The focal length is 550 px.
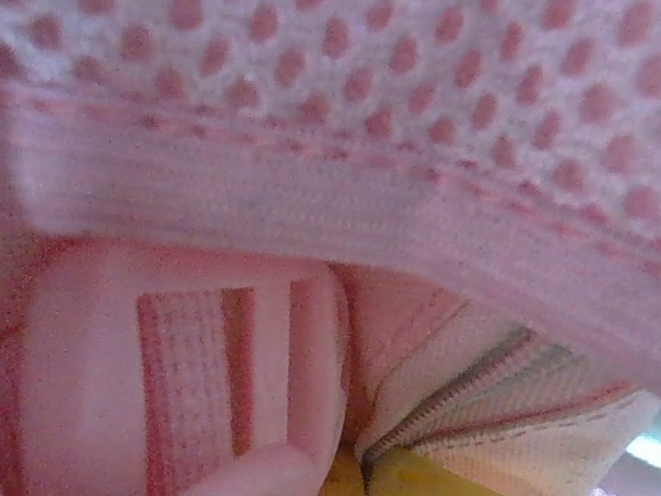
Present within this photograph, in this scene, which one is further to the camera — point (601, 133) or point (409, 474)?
point (409, 474)

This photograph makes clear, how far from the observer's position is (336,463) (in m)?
0.08

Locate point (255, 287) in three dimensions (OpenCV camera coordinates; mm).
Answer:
(-8, 4, 61)

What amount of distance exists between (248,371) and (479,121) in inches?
1.44

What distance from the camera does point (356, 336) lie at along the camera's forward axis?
0.243 ft

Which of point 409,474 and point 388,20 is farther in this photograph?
point 409,474

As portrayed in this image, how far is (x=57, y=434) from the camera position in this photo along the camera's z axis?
53 mm

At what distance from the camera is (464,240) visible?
2.38 inches

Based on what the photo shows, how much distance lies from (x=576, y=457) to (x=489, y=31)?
0.06 m

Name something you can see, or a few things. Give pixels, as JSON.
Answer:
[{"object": "pink plastic buckle", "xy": [184, 376]}]

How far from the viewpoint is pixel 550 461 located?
77 mm

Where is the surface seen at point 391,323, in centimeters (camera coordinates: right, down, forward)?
(0.8, 1.0, 7.2)

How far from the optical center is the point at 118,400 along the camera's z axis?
55mm

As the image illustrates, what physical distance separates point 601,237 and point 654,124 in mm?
12

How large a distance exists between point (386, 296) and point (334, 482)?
27 mm

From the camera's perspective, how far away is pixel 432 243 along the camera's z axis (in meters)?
0.06

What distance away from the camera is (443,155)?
0.06 meters
